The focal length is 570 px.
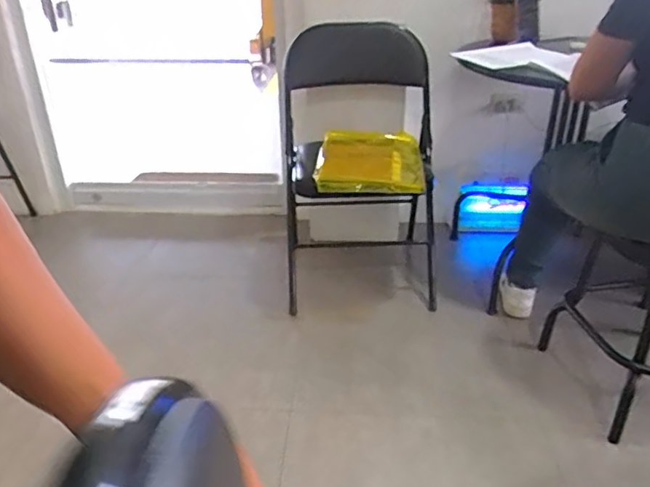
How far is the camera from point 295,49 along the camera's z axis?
1.865 m

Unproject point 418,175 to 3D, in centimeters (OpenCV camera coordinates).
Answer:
(25.2, -18.4, 153.5)

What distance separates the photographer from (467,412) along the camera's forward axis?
4.310 ft

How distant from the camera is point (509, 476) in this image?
46.29 inches

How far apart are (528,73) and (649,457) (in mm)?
930

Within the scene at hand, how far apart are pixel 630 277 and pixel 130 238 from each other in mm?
1677

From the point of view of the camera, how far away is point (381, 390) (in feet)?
4.529

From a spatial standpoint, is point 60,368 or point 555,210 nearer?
point 60,368

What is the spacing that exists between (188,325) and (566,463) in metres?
1.159

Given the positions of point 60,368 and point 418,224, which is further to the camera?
point 418,224

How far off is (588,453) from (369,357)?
1.741 feet

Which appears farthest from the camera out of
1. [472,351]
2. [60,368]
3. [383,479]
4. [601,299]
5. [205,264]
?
[205,264]

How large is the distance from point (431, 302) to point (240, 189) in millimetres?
998

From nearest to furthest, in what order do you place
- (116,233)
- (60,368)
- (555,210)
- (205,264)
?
(60,368), (555,210), (205,264), (116,233)

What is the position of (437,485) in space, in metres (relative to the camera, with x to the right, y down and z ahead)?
(0.228, 0.488, 1.145)

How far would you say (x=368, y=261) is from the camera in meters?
1.922

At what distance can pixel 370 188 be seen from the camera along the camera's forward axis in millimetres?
1465

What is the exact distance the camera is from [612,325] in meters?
1.629

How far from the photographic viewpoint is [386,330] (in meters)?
1.545

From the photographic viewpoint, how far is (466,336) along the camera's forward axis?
5.033 feet

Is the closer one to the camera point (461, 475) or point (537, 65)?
point (461, 475)

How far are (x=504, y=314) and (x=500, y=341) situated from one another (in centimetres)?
15.1

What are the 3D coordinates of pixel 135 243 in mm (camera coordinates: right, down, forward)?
(-712, -1, 2136)
